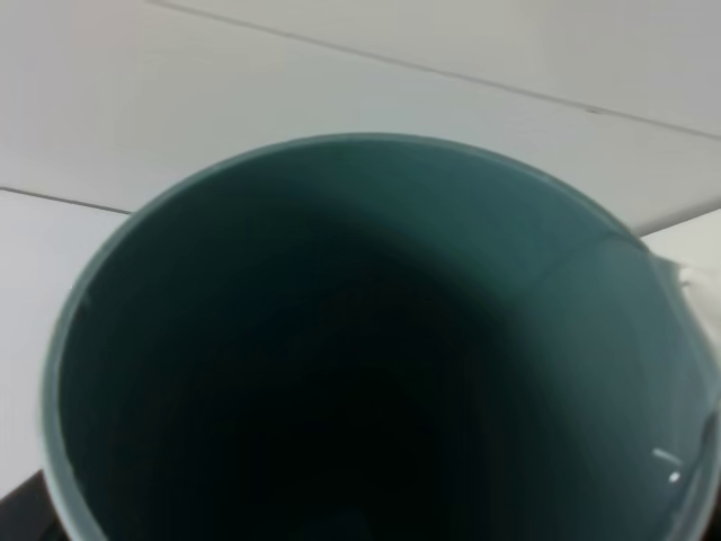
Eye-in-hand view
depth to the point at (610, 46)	0.239 m.
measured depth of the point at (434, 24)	0.250 m.
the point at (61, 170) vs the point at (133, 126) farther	The point at (61, 170).
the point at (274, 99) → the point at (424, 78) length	0.074 m.
